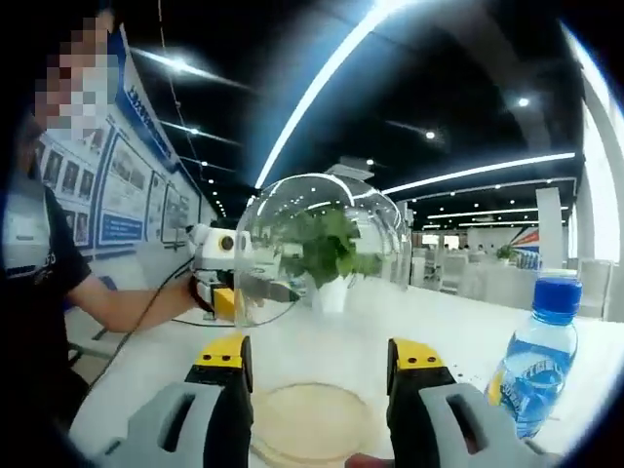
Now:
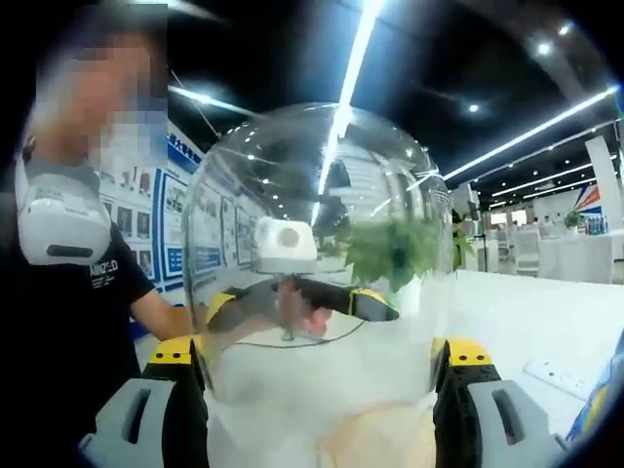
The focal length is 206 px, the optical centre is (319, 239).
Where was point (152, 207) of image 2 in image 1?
[98, 167]
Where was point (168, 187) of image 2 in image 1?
[116, 148]
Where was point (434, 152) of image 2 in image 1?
[379, 168]
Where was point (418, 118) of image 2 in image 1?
[373, 132]
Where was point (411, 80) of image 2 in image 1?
[378, 96]
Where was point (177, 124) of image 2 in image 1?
[144, 84]
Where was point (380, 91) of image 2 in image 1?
[345, 99]
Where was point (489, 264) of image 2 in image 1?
[414, 279]
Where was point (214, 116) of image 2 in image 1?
[180, 85]
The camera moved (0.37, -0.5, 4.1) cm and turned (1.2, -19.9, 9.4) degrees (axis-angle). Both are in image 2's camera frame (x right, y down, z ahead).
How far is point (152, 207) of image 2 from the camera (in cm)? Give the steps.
Same point in image 1: (98, 167)
Lens distortion: too large to triangulate
Estimated depth ≈ 143.6 cm
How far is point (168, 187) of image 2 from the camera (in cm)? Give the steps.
Same point in image 1: (116, 148)
Lens distortion: too large to triangulate
Estimated depth ≈ 169.7 cm
